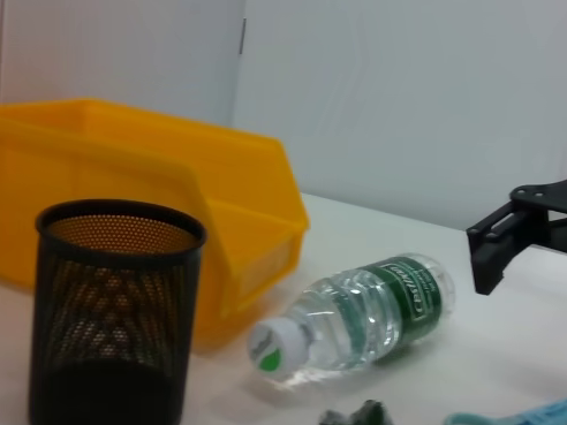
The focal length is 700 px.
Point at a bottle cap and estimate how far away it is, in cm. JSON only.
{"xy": [278, 341], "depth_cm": 38.8}
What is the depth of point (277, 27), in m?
0.860
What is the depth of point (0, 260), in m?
0.506
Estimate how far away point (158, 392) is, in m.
0.342
